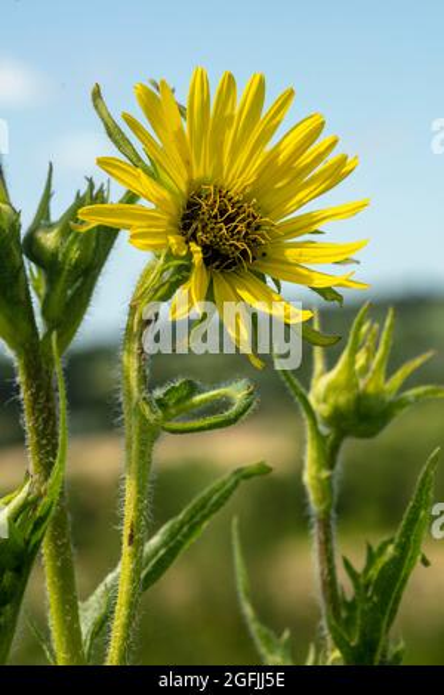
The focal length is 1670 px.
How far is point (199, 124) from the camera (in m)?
0.42
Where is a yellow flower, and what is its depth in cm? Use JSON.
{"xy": [230, 195], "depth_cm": 44.1}
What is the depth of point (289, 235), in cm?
44.3
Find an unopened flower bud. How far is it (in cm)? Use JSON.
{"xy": [65, 260], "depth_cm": 43.2}
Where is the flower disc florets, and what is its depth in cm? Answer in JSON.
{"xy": [224, 226], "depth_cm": 44.2}
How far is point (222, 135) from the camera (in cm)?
42.7
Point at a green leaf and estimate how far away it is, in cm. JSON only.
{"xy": [165, 549], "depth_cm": 45.0}
